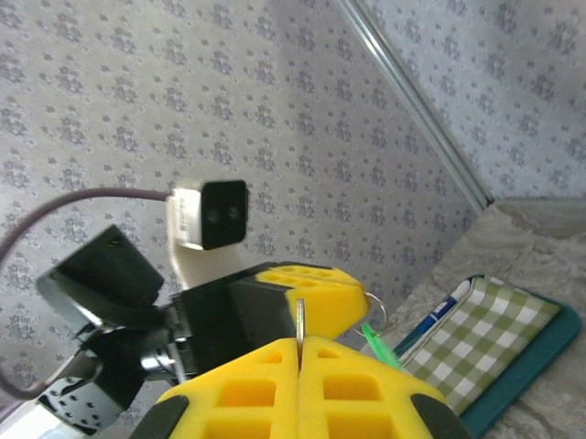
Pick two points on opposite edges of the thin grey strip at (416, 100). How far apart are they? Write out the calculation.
Physical size ≈ 4.8 cm
Edges: (406, 107), (425, 95)
Size in the image = √((425 − 406)² + (107 − 95)²) = 22 px
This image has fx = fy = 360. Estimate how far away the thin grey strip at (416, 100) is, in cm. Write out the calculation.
Depth = focal length × physical size / size in the image = 360 × 4.8 / 22 = 78.5 cm
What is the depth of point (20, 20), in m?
0.58
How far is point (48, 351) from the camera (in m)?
0.62
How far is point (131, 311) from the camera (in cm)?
24.1
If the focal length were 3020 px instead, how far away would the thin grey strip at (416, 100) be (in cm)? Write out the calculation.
Depth = focal length × physical size / size in the image = 3020 × 4.8 / 22 = 658.9 cm
